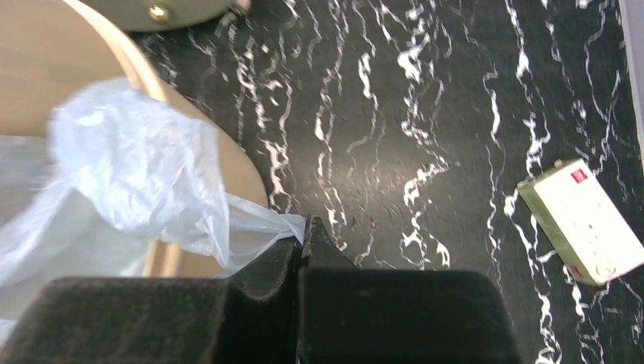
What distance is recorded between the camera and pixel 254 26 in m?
0.40

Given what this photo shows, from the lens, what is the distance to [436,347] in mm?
29

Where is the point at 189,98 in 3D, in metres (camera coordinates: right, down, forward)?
(-0.161, -0.105, 0.397)

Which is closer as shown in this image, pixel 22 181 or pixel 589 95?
pixel 22 181

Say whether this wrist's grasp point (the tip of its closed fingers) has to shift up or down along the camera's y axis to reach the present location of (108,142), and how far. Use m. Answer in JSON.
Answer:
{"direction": "up", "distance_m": 0.034}

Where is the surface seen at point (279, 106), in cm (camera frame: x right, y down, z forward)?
(-5.0, -9.3, 38.8)

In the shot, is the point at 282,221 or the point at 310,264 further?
the point at 282,221

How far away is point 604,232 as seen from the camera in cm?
31.4

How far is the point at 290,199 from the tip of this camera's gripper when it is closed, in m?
0.23

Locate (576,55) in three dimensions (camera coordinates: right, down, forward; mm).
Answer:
(286, -146, 367)

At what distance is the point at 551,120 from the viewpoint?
36.1cm

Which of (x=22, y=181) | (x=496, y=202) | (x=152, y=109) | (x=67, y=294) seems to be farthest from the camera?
(x=496, y=202)

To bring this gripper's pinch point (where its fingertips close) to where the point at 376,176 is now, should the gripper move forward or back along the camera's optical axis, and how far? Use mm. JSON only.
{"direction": "forward", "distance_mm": 221}

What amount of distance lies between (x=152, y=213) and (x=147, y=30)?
36.3cm

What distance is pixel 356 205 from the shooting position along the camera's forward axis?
0.37 m

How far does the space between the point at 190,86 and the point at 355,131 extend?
0.686 ft

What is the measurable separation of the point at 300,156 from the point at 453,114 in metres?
0.18

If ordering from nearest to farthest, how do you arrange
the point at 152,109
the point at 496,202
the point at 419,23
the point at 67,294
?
the point at 67,294 < the point at 152,109 < the point at 496,202 < the point at 419,23

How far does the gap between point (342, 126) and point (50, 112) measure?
274mm

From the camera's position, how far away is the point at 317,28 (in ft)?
1.30

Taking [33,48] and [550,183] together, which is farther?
[550,183]

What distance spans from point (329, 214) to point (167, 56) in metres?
0.28

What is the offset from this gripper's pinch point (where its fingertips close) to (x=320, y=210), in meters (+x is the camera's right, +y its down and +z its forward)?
(0.006, 0.011, 0.222)

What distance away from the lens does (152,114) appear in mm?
124

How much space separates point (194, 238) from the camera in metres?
0.12

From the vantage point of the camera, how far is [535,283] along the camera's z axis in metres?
0.34

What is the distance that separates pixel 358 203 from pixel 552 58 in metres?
0.28
